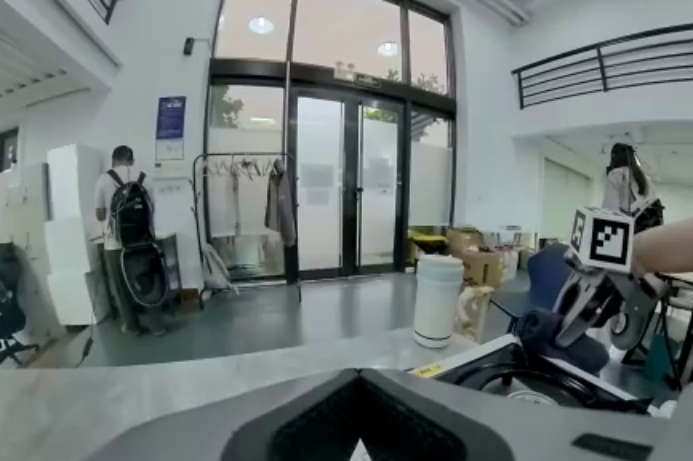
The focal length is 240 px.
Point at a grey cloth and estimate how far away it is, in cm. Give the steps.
Pixel: (279, 218)
Edges: (280, 160), (280, 236)
Apparent span = 236 - 160 = 76 px
True span ≈ 74.6 cm
Depth = focal length × true span / apparent span = 240 × 74.6 / 76 = 235.6 cm
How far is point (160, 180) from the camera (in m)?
1.95
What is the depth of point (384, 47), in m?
2.72
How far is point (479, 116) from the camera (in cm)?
311.2
